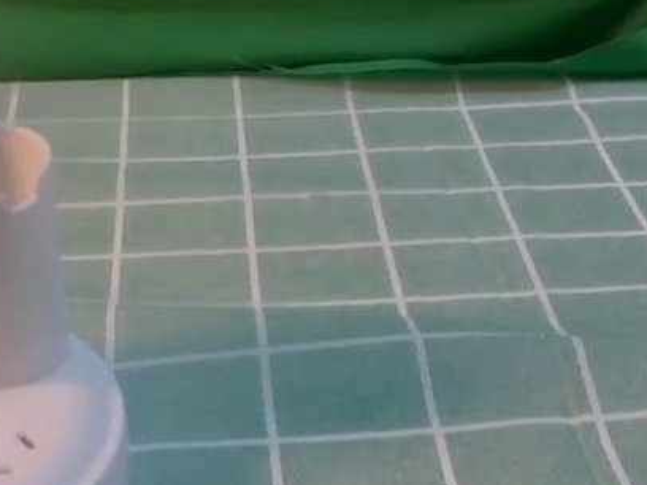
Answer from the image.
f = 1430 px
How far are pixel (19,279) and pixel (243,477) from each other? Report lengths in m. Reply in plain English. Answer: About 0.082m.
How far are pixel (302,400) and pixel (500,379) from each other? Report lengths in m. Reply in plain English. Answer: About 0.061m.
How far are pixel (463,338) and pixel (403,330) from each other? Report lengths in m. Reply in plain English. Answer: About 0.020m.
